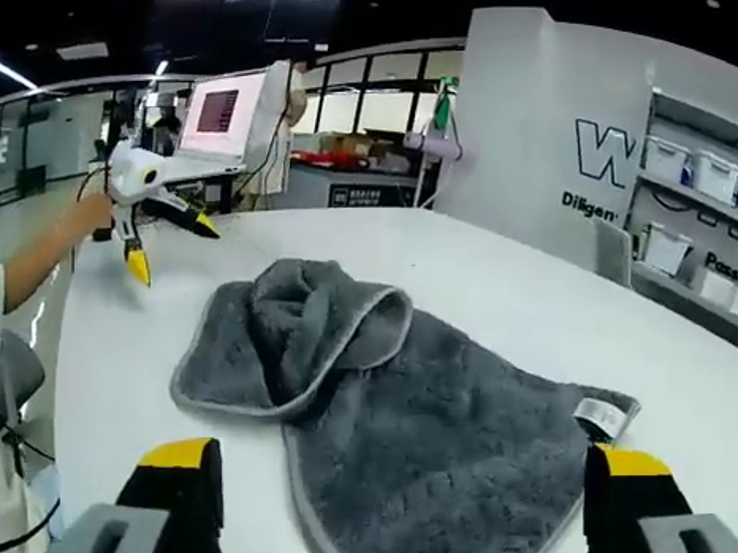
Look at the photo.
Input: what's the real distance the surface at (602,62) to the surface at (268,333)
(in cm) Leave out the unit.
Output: 295.0
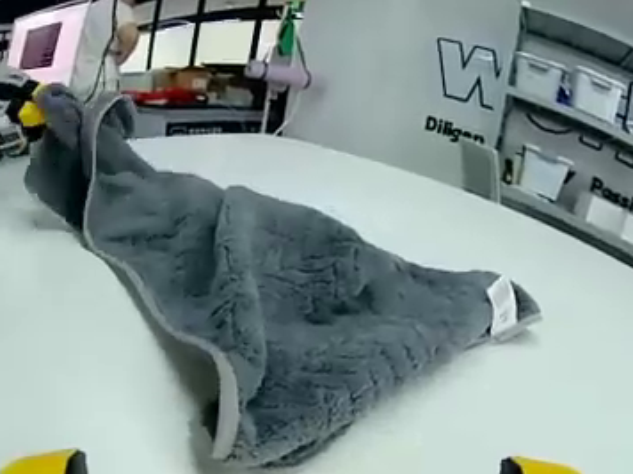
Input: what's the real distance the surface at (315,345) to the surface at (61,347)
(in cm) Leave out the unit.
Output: 16.4
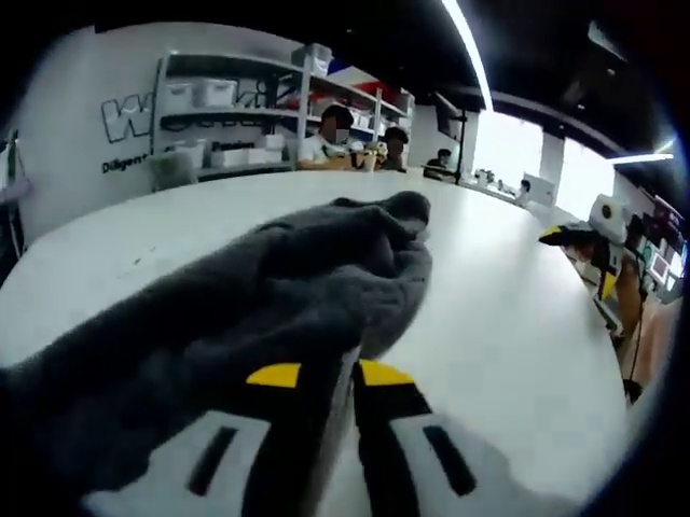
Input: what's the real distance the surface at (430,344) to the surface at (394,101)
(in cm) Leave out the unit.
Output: 518.8
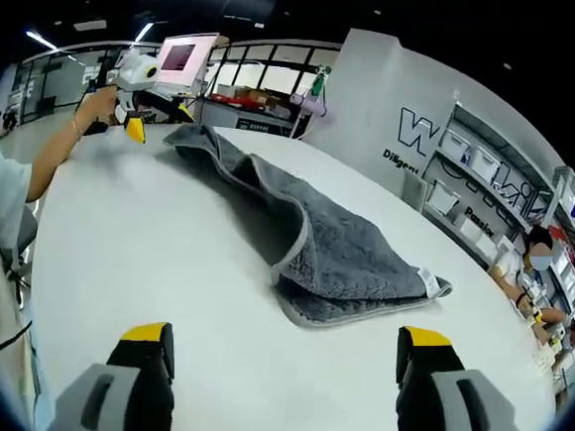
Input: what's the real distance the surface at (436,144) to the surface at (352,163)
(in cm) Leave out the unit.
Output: 121.7
